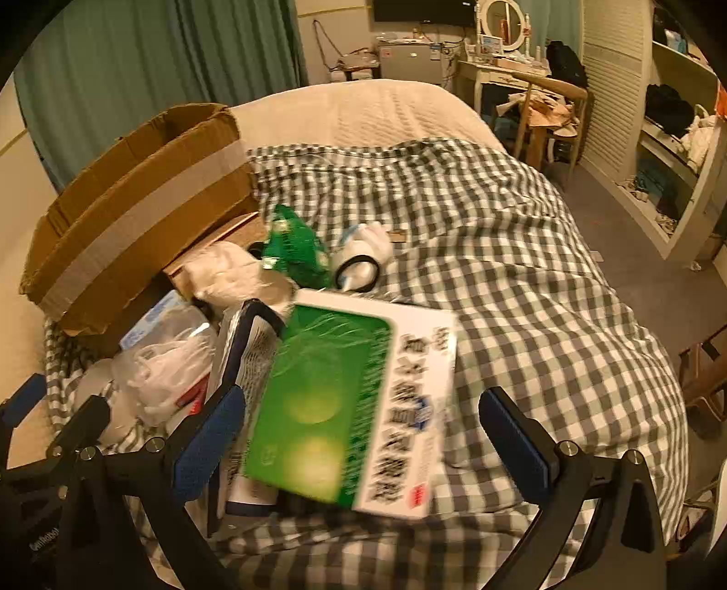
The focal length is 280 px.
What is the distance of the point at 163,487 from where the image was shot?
44 millimetres

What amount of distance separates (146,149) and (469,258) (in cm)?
47.7

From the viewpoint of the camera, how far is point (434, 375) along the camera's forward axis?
0.349ft

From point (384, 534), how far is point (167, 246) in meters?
0.297

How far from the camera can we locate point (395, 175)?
1.119ft

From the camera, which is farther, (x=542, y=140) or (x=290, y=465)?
(x=542, y=140)

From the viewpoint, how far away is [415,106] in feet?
1.265

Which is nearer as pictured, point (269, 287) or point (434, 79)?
point (269, 287)

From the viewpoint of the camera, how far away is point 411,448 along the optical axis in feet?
0.307

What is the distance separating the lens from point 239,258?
20.5 centimetres

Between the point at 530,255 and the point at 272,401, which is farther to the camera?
the point at 530,255

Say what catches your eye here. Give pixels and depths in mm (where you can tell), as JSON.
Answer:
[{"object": "black-edged printed packet", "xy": [245, 355]}, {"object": "checked cloth", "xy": [524, 272], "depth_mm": 212}, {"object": "green-and-white flat box", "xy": [355, 405], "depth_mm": 103}, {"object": "green packet", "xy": [295, 250], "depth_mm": 191}, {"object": "cardboard box", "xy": [135, 213], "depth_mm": 182}]

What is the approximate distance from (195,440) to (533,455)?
9.6 cm

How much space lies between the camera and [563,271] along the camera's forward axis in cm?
22.0

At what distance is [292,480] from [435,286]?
18.4 centimetres

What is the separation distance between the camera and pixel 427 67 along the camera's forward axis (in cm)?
132.0

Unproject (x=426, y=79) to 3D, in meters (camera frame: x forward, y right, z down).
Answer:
(1.390, 0.401, -1.389)

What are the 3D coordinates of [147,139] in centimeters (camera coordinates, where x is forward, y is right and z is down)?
(28.9, -33.2, -24.5)
